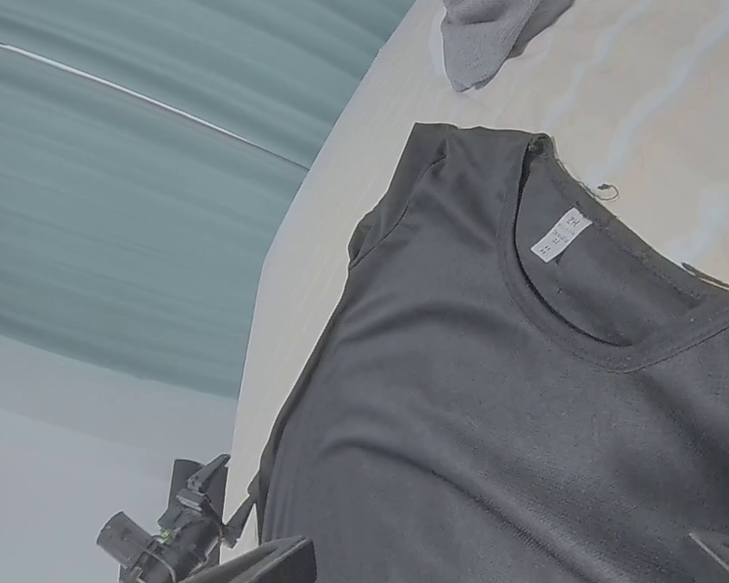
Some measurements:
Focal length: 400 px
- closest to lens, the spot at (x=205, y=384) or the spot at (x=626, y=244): The spot at (x=626, y=244)
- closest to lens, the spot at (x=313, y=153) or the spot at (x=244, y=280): The spot at (x=313, y=153)
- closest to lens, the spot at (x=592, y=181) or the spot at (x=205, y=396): The spot at (x=592, y=181)
